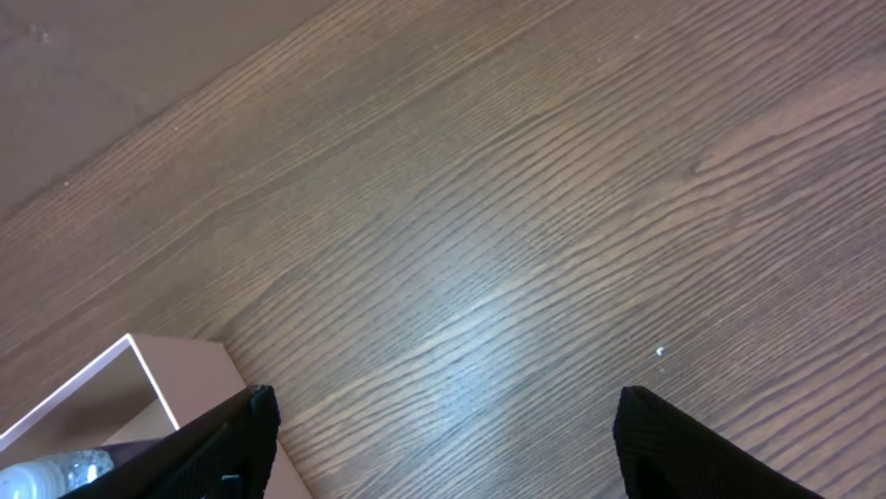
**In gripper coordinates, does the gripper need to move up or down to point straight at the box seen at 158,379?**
down

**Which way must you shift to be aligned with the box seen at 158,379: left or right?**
left

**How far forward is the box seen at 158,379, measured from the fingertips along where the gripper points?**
16.7 centimeters

